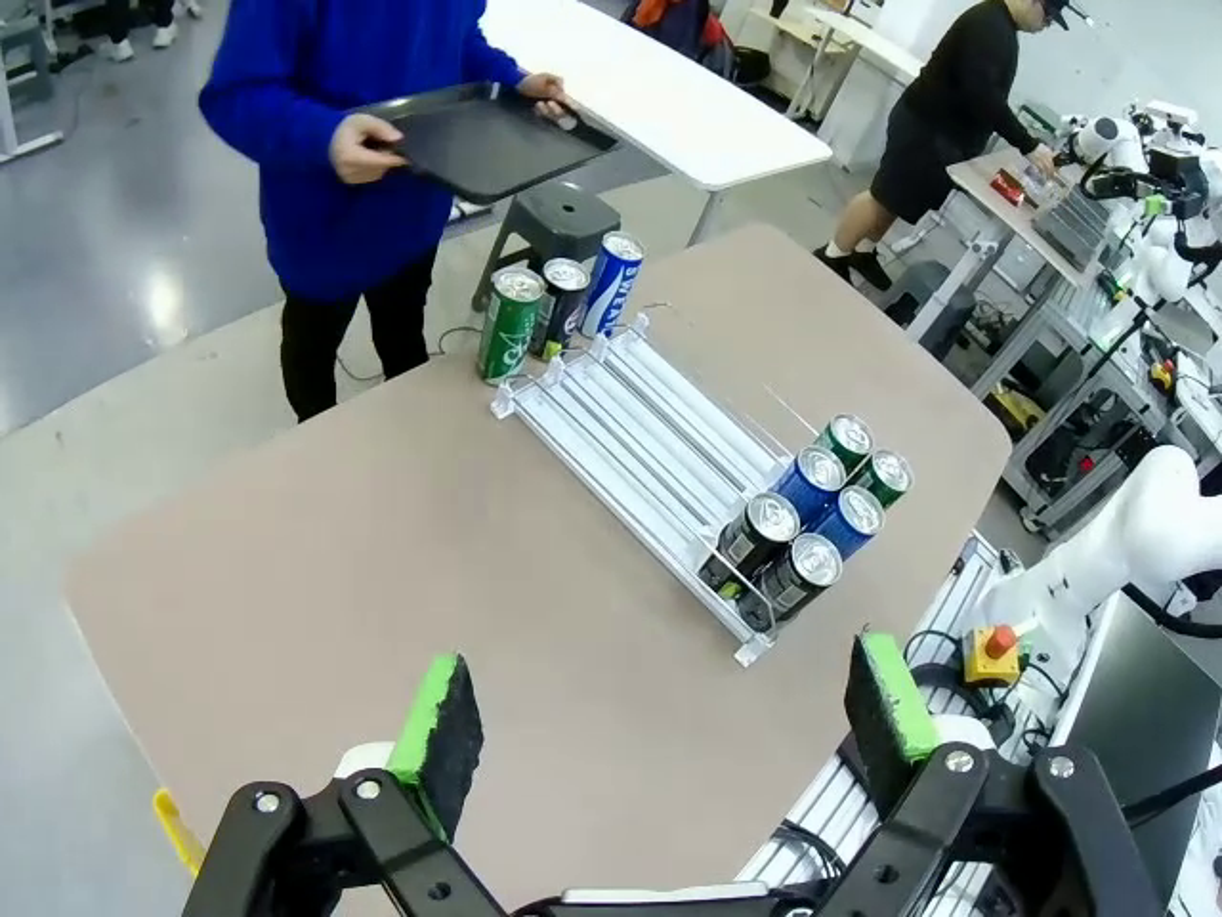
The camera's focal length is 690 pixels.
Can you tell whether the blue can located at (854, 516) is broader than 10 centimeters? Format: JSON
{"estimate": false}
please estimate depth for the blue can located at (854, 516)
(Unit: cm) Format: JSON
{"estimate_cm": 61.0}
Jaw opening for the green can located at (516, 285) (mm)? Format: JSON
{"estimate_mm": 47}
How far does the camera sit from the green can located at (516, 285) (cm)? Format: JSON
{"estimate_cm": 67.0}
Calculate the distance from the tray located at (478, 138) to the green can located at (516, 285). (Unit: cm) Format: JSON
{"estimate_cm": 28.5}
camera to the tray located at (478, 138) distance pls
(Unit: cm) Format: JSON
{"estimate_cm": 80.6}
